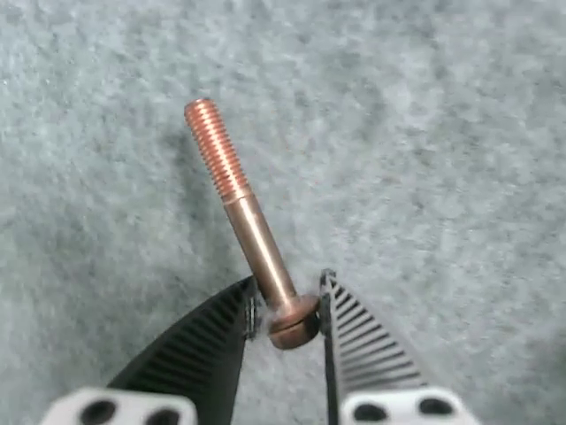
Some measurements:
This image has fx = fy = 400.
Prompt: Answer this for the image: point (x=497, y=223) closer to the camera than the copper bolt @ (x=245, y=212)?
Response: No.

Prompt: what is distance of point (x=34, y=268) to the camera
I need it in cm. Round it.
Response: Somewhere near 19 cm.

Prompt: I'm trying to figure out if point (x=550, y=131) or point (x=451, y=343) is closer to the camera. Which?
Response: Looks like point (x=550, y=131).

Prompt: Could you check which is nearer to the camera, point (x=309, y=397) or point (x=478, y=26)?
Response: Going with point (x=478, y=26).

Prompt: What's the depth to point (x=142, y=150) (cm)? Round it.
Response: About 16 cm from the camera.

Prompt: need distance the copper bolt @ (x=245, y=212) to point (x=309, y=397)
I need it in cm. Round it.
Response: Around 12 cm.

